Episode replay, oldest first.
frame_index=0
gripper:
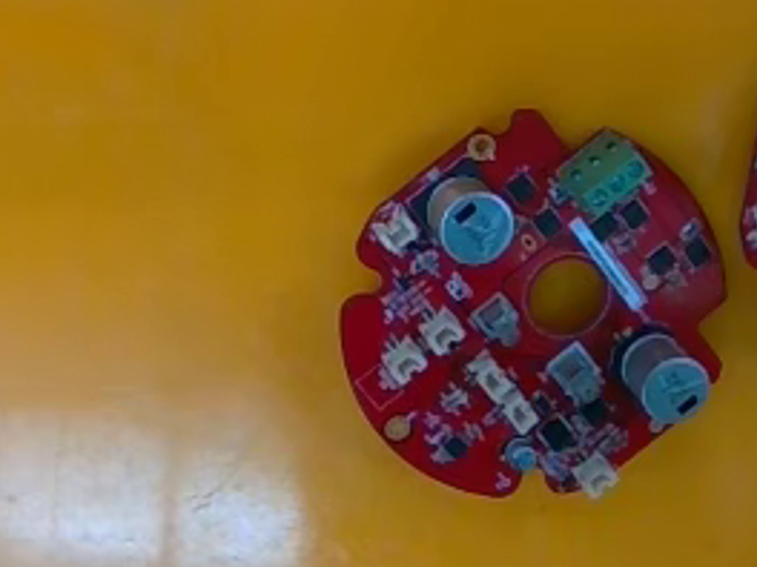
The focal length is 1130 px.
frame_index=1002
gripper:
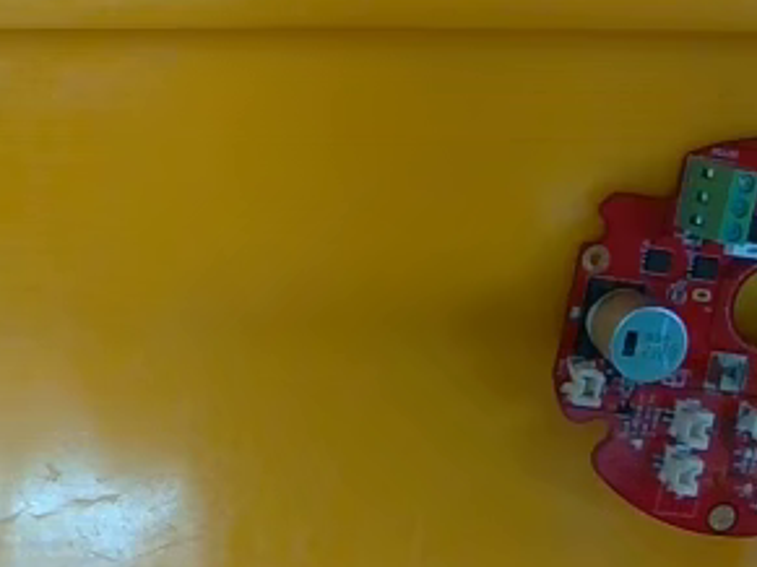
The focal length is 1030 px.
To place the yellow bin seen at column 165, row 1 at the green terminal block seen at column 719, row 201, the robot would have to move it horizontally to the right in the image.
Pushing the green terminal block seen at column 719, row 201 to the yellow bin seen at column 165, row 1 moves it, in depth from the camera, closer
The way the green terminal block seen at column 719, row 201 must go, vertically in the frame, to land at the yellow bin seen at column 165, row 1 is up.
